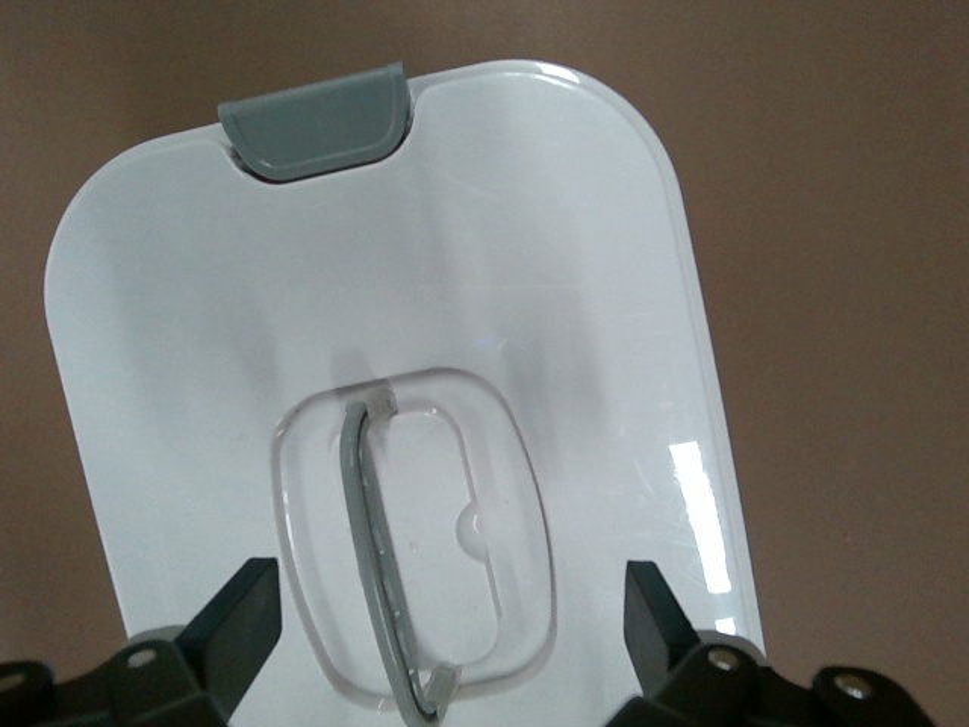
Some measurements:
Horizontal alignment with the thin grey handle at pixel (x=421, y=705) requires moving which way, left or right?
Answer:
Left for the thin grey handle at pixel (x=421, y=705).
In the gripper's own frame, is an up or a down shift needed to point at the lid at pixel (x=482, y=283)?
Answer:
Shift up.
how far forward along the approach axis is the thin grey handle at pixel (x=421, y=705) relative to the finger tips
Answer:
That'd be 4.3 cm.
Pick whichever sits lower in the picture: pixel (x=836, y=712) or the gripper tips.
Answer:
Pixel (x=836, y=712) is lower in the picture.
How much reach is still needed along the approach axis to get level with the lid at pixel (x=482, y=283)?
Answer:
Approximately 4.9 cm.
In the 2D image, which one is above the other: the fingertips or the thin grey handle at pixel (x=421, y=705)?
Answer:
In the 2D image, the fingertips are above the thin grey handle at pixel (x=421, y=705).
